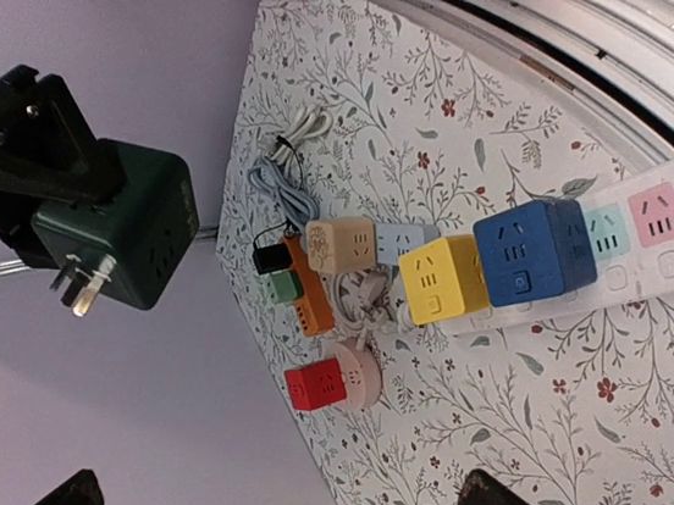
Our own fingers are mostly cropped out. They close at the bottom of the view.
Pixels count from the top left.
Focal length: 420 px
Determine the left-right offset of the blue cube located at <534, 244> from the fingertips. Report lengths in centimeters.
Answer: right 15.1 cm
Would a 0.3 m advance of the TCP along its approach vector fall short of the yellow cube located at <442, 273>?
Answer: nope
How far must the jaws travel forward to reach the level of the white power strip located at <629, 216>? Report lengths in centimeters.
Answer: 13.8 cm
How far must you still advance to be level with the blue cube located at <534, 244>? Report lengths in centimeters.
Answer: 14.6 cm
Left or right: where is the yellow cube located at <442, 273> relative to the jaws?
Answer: right
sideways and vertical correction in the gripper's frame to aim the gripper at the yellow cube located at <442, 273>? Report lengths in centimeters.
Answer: right 11.9 cm and down 2.7 cm
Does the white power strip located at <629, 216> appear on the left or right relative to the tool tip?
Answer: right
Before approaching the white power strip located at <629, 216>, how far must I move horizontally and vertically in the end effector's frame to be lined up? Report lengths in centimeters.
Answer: right 22.2 cm and up 4.4 cm
